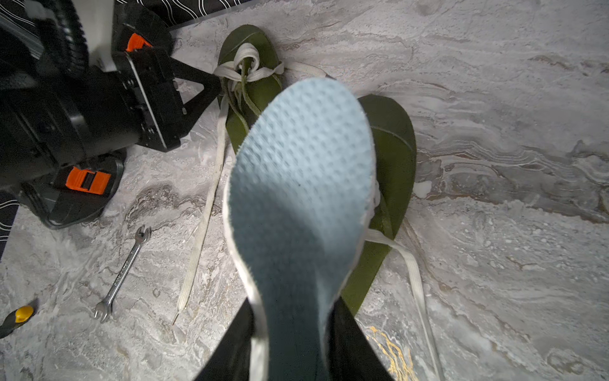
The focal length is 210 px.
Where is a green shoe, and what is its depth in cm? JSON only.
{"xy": [388, 116], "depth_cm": 21.0}
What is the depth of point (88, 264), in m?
0.363
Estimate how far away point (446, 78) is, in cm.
24.7
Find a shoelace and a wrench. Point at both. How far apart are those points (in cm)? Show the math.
Shoelace: at (225, 70), depth ≈ 29.0 cm
Wrench: at (102, 310), depth ≈ 32.3 cm
Offset in the image plane ≈ 37.8 cm
Depth offset = 32.3 - 29.0 = 3.3 cm
Total distance = √(offset in the image plane² + depth offset²) = √(37.8² + 3.3²) = 37.9 cm
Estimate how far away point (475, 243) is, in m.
0.202
